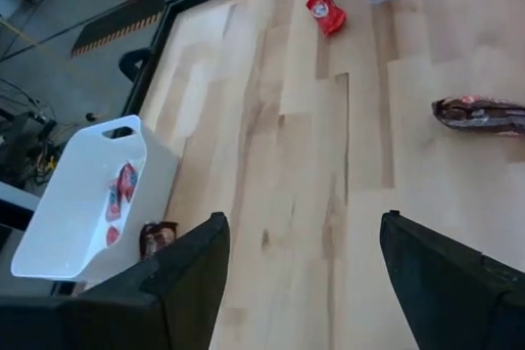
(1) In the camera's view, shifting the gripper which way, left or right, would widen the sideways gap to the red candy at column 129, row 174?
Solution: Right.
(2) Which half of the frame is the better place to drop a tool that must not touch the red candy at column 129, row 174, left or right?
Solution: Right.
